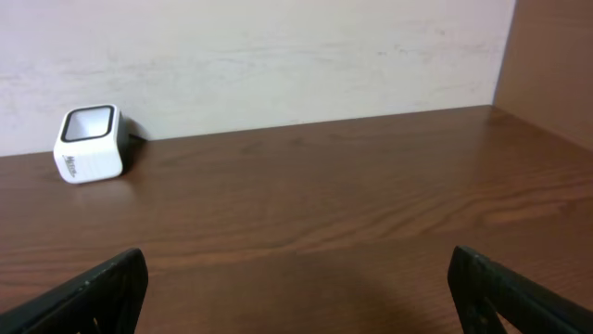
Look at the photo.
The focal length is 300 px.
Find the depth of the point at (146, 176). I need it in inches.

18.8

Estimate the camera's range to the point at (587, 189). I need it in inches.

15.8

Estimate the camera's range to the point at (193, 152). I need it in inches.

21.4

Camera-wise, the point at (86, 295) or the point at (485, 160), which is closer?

point at (86, 295)

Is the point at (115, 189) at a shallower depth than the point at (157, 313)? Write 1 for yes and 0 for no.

0

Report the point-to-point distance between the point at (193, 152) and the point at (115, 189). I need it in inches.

5.5

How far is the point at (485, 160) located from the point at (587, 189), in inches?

4.8

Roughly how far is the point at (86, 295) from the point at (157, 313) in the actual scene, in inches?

9.6

